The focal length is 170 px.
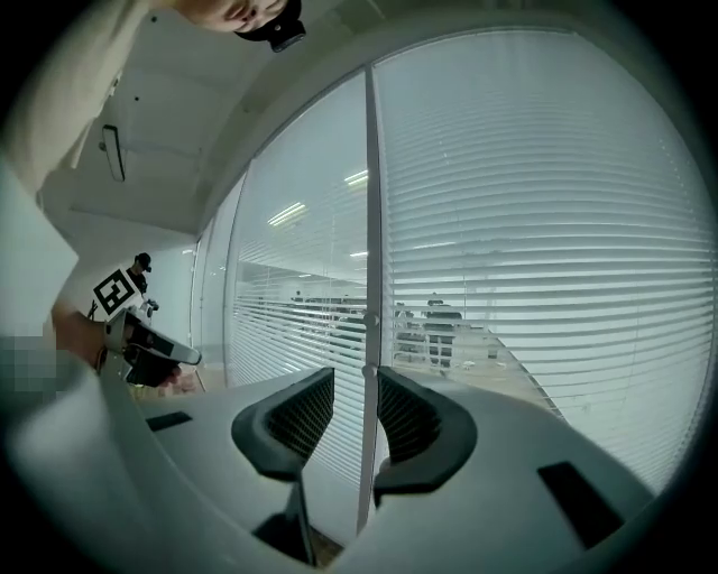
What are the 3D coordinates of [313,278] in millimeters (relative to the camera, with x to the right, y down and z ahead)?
(-113, -16, 441)

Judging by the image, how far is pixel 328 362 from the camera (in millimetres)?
390

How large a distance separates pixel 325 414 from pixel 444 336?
0.23 meters

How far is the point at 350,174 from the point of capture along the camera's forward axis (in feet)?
1.27

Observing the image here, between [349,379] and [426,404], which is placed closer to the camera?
[426,404]

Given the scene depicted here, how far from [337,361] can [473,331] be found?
293 mm

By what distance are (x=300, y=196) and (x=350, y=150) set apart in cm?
22.2

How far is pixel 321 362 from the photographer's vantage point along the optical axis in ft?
1.32

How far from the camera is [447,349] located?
24.3 centimetres

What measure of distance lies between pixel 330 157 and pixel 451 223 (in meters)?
0.42

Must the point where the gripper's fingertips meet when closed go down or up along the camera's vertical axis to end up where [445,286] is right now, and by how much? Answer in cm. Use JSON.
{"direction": "up", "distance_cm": 5.0}

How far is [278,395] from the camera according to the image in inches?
2.58

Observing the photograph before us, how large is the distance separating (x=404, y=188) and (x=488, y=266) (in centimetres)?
21.3

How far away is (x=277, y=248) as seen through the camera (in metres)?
0.57

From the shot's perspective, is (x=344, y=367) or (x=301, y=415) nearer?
(x=301, y=415)

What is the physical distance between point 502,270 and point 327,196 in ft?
1.43

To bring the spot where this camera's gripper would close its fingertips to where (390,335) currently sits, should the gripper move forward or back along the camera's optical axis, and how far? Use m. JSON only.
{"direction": "forward", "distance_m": 0.193}

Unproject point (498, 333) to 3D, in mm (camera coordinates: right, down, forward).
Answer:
(211, 73, 201)

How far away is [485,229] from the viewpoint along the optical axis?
0.726 feet

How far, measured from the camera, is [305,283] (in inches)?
18.06

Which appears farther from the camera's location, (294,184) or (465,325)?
(294,184)

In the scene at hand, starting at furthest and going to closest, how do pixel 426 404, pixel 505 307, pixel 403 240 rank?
pixel 403 240
pixel 505 307
pixel 426 404

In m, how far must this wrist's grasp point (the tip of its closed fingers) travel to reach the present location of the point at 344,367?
0.29

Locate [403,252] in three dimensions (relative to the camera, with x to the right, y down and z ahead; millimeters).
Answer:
(86, -58, 299)

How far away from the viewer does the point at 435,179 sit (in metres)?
0.27

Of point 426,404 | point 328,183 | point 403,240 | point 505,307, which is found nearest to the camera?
point 426,404

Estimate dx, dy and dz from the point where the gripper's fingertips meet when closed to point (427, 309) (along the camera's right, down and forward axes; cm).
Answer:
(12.7, -1.0, 16.0)
